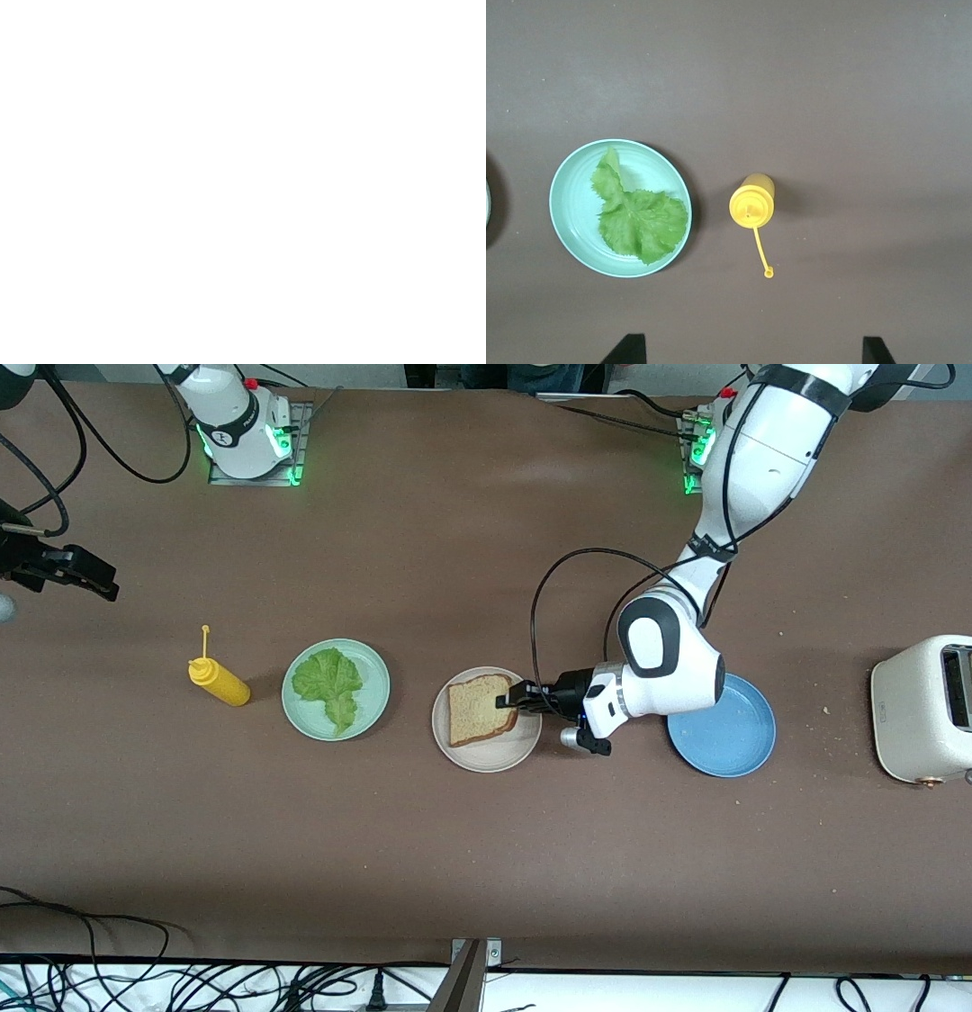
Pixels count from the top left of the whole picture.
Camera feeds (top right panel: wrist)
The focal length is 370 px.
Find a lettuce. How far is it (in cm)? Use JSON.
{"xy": [638, 218], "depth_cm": 52.3}
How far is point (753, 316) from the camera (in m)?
0.575
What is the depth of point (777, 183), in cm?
52.8
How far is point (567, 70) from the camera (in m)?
0.493
